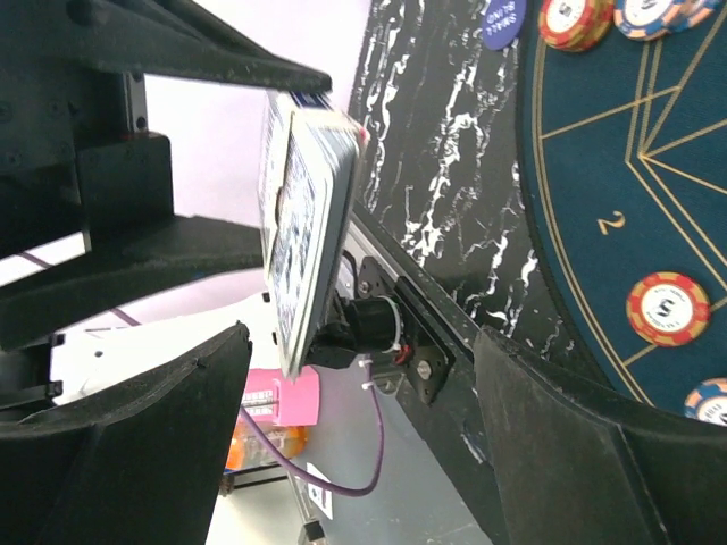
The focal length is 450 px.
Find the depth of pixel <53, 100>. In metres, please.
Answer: 0.150m
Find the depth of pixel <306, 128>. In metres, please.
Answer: 0.123m
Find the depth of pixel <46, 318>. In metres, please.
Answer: 0.154m
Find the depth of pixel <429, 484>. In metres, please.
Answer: 0.474m
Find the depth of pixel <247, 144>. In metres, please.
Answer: 0.638m
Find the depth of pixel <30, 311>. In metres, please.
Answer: 0.149m
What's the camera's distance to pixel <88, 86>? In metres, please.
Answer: 0.170m
